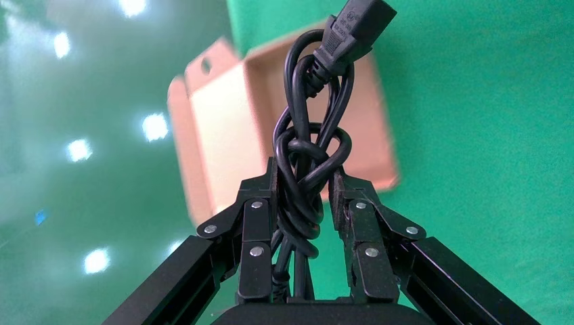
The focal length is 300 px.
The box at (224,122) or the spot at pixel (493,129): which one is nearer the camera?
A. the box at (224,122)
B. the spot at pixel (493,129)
B.
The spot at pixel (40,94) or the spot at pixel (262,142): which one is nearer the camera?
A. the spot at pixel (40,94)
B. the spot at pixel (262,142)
B.
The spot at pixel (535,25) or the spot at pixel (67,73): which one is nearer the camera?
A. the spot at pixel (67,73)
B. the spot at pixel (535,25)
B.
